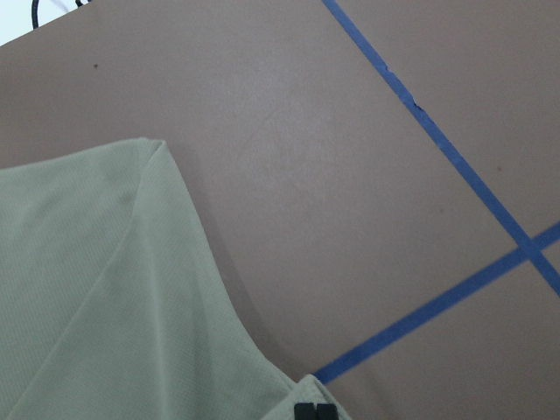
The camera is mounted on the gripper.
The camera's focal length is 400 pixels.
Input: what is distance of the spot at pixel (x=463, y=367) to the camera
Give it in centimeters.
Output: 25.5 cm.
Input: What's the difference between how far the spot at pixel (x=277, y=115) is and how far the spot at pixel (x=281, y=276) is from the camera, in centimeters?
Output: 4.7 cm.
Input: What distance separates the spot at pixel (x=450, y=295) from the camera, in centimeters?
Output: 27.1 cm.
